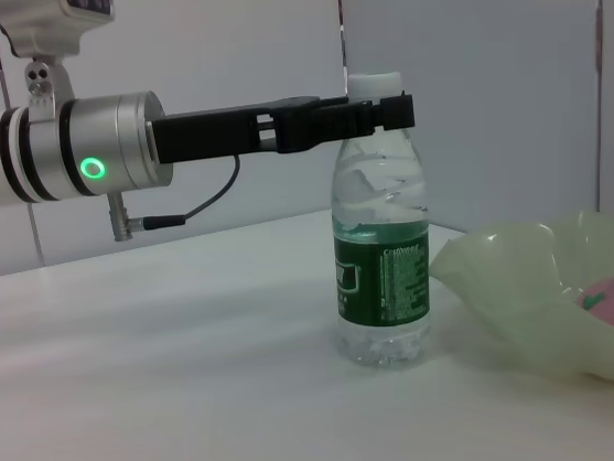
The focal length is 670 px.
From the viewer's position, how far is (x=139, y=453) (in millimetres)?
360

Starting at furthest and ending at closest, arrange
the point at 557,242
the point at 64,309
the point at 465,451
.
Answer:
1. the point at 64,309
2. the point at 557,242
3. the point at 465,451

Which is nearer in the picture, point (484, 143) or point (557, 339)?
point (557, 339)

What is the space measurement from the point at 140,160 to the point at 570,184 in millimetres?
371

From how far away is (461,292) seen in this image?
42.6 cm

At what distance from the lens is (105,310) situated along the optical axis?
59.2 cm

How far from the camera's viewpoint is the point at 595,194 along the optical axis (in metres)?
0.553

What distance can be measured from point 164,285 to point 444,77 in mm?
361

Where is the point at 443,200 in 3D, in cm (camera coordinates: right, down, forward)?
(15.6, -3.5, 75.5)

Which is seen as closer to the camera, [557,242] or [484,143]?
[557,242]

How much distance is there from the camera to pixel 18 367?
0.489 m

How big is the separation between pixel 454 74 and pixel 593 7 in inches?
7.43

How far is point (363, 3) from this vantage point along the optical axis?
82.7 cm

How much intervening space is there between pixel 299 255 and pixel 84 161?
1.110 feet

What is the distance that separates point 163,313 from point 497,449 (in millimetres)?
326

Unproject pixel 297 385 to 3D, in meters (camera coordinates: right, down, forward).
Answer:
(-0.006, 0.097, 0.417)

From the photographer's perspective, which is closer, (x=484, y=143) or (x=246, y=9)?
(x=484, y=143)

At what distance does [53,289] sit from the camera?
67.1 cm

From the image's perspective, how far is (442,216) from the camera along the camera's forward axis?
76.1 cm

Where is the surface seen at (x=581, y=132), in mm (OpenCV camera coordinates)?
(229, -81, 553)

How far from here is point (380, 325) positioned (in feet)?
1.362

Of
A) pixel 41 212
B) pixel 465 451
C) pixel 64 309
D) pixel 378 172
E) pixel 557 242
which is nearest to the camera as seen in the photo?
pixel 465 451

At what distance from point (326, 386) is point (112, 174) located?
0.181 meters
